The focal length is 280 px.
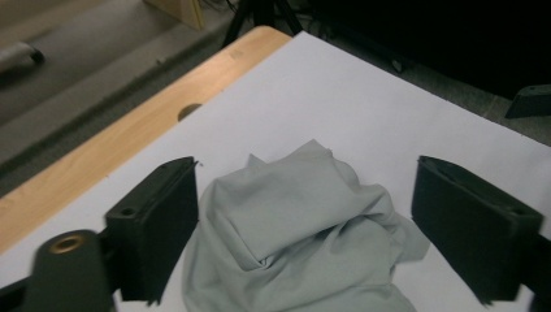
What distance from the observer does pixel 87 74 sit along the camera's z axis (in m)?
1.446

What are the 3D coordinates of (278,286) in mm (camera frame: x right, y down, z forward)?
(3, 100, 215)

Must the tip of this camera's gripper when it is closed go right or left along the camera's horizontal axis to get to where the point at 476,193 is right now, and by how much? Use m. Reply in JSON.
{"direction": "right", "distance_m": 0.041}

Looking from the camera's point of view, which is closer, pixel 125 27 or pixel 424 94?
pixel 424 94

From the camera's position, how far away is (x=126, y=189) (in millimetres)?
352

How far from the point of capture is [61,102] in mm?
1337

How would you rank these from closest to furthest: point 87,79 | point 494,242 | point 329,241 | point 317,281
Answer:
1. point 494,242
2. point 317,281
3. point 329,241
4. point 87,79

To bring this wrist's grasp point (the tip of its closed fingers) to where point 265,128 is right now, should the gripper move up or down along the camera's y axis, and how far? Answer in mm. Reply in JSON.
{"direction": "up", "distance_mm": 46}

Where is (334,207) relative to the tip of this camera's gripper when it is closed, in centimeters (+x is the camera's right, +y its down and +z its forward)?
(4.0, 3.7, 12.3)

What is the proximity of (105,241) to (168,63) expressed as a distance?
5.252 feet

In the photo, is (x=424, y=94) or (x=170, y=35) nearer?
(x=424, y=94)

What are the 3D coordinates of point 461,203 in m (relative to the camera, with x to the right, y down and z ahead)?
(0.050, 0.013, 0.075)

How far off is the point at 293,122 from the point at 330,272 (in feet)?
0.775

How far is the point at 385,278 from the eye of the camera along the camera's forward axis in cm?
22.3

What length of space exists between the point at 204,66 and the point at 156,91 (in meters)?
0.981

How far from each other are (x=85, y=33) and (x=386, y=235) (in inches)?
79.74

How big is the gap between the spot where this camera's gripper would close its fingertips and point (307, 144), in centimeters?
19.0

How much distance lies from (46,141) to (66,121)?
119mm

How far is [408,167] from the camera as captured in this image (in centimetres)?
35.8

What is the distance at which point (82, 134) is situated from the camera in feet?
4.050

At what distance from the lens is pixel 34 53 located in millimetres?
1453

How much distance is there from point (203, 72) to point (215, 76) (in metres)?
0.026

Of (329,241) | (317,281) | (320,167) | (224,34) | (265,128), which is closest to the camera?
(317,281)

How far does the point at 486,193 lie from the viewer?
71mm

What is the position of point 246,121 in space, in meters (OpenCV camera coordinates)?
(-0.041, -0.049, 0.411)

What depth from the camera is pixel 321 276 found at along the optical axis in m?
0.212

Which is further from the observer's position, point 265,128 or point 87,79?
point 87,79
